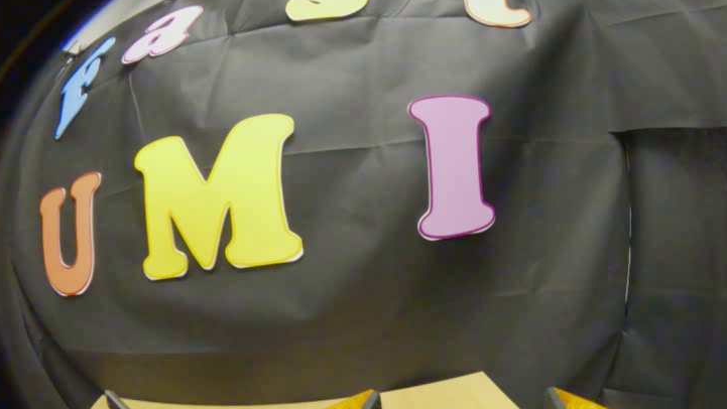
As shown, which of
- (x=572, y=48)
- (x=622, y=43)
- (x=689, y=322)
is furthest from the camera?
(x=572, y=48)

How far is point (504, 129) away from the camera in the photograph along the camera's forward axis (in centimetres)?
65.8

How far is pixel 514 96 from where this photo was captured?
664 millimetres

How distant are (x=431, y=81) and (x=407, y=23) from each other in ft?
0.731

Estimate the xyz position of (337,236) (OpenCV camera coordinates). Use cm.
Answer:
(-5.1, 6.7, 61.7)

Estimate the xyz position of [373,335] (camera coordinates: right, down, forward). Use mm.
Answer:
(10, 305, 620)

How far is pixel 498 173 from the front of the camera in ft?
2.142

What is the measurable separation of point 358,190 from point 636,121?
0.685 meters

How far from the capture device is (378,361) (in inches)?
24.60

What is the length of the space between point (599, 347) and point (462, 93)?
0.812 metres

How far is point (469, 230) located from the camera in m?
0.635

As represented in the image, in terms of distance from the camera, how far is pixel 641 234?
1.894 feet

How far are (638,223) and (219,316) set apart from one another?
3.297ft

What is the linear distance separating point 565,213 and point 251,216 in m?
0.692

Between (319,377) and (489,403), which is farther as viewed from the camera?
(319,377)

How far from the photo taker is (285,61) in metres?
0.670

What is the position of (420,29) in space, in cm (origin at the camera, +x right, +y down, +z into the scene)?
(9.8, -50.9, 70.6)

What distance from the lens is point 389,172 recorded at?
24.93 inches

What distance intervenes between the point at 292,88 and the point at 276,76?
0.198 feet

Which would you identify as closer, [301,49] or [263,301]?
[263,301]

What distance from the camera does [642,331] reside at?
531mm

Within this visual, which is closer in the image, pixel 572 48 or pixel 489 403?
pixel 489 403

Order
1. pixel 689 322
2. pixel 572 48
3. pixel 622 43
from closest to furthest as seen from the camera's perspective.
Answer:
pixel 689 322 < pixel 622 43 < pixel 572 48
